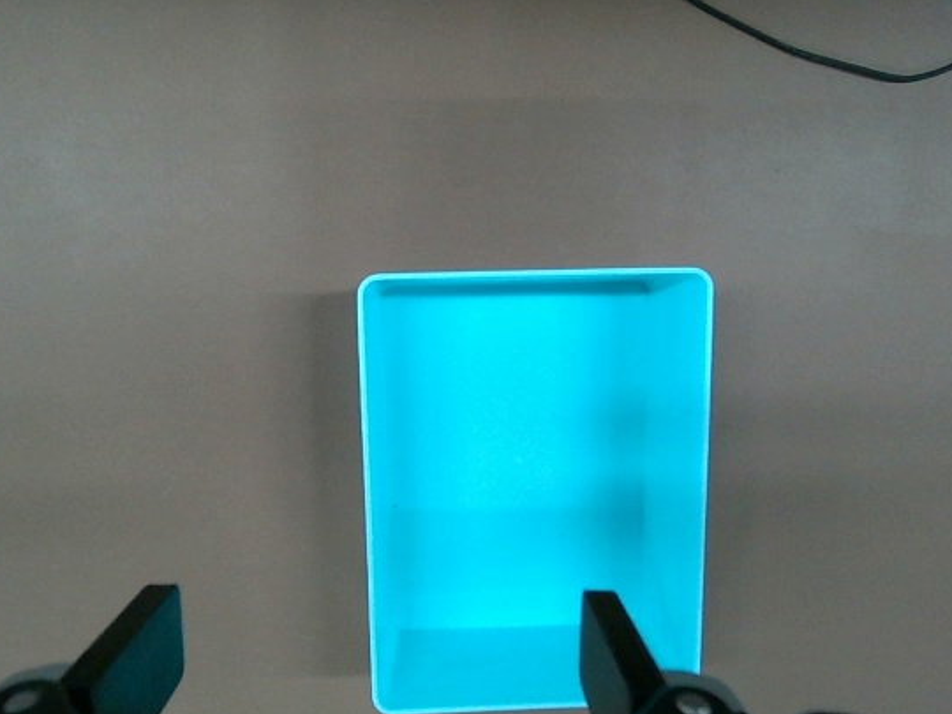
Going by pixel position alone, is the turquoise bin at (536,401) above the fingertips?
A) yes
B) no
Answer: A) yes
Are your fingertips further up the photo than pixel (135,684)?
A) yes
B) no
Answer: A) yes
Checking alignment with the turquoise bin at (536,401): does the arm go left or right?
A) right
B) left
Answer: A) right
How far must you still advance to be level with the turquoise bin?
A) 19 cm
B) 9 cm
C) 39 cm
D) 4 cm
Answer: C) 39 cm
